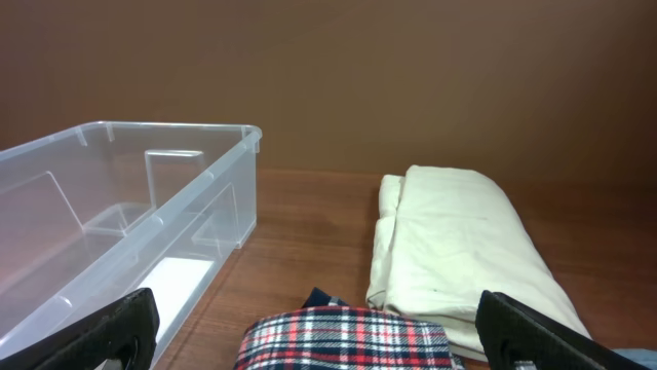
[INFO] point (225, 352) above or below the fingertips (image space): below
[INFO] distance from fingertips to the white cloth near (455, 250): 12in
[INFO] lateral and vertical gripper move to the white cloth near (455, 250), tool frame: right 5in and down 5in
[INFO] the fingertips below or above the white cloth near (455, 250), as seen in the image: below
